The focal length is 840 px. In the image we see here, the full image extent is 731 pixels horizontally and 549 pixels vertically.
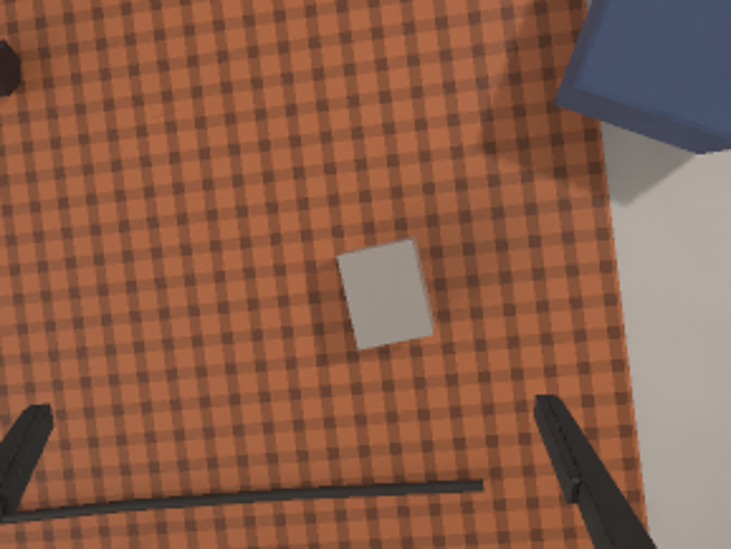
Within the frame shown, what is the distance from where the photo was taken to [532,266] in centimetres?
30.5

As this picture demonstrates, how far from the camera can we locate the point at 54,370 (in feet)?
1.08

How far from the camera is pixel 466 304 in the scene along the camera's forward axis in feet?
1.01

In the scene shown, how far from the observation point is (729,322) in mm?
300
